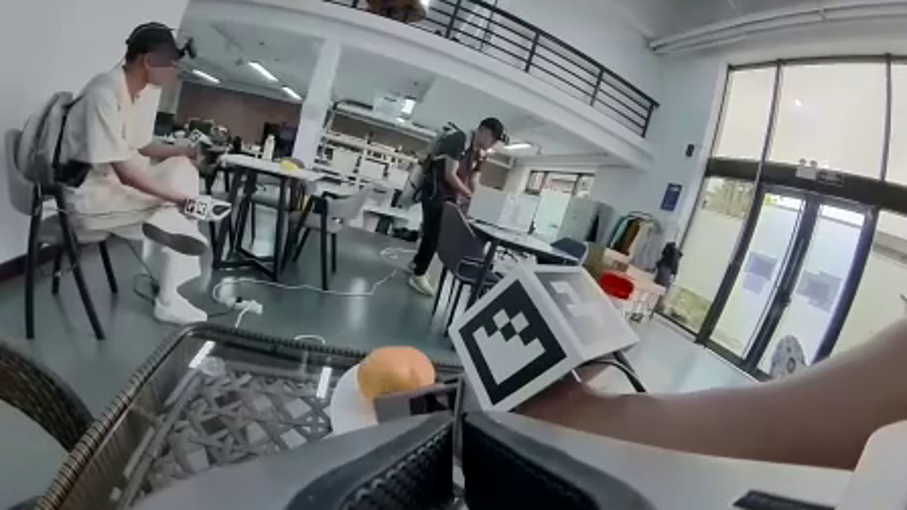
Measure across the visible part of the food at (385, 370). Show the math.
Physical span ≈ 6.9 cm
Edges: (358, 377), (429, 361)
Span in pixels = √((429 - 358)² + (377 - 361)²) = 73 px
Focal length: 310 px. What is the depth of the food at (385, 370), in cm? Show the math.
Depth = focal length × physical span / span in pixels = 310 × 6.9 / 73 = 29.3 cm
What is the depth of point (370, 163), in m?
3.73
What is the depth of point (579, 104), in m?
3.95
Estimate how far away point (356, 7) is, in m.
3.16
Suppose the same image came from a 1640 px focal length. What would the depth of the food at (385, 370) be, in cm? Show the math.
Depth = focal length × physical span / span in pixels = 1640 × 6.9 / 73 = 155.0 cm
